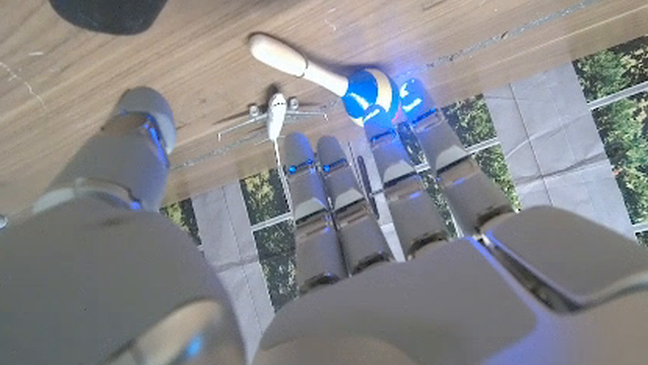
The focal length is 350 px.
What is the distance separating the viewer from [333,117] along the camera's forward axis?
501mm

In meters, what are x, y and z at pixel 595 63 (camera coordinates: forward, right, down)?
(0.523, 0.448, -0.181)

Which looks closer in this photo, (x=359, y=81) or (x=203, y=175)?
(x=359, y=81)

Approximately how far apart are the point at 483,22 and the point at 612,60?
38.1 centimetres

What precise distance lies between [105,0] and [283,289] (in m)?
0.69

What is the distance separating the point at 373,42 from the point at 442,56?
11.6cm

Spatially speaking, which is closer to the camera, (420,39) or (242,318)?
(420,39)

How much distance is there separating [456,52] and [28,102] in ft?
1.23

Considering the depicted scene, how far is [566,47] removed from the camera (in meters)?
0.45

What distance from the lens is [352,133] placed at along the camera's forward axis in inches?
25.16

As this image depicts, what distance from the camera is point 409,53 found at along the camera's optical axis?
34.3 centimetres

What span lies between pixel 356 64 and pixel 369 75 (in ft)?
0.06

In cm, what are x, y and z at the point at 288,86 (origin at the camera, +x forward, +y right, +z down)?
(35.1, -3.3, -8.8)

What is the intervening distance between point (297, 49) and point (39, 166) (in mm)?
310

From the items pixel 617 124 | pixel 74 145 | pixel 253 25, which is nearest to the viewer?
pixel 253 25

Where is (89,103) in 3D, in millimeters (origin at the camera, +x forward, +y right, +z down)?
(290, -176, -56)

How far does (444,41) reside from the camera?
332 millimetres

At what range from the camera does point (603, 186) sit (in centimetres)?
51.9

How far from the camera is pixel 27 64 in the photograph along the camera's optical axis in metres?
0.23

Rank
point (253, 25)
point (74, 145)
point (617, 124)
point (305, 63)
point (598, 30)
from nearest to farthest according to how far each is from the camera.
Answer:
1. point (253, 25)
2. point (305, 63)
3. point (74, 145)
4. point (598, 30)
5. point (617, 124)

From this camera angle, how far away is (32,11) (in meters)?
0.18

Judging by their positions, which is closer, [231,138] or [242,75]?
[242,75]

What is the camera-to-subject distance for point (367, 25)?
26.8 centimetres
